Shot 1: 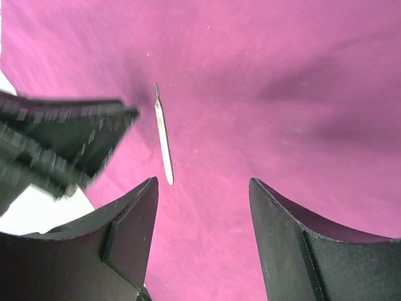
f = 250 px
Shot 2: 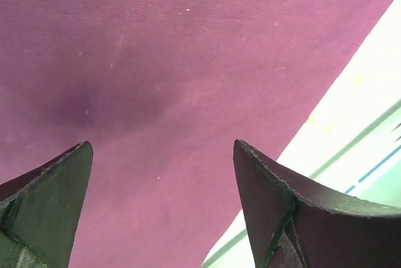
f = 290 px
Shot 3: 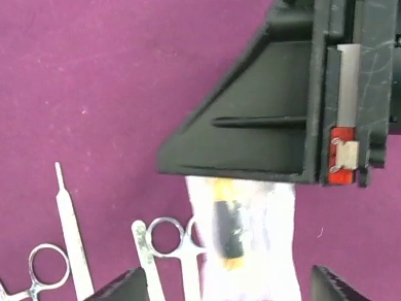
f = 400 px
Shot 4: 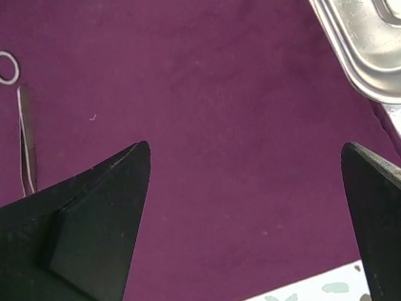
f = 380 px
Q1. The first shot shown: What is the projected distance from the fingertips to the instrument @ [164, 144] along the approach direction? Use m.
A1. Roughly 0.098 metres

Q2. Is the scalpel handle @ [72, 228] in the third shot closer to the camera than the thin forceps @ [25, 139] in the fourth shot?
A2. Yes

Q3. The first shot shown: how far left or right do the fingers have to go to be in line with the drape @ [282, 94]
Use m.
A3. 0.052 metres to the right

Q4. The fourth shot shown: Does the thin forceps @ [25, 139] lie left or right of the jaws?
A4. Left

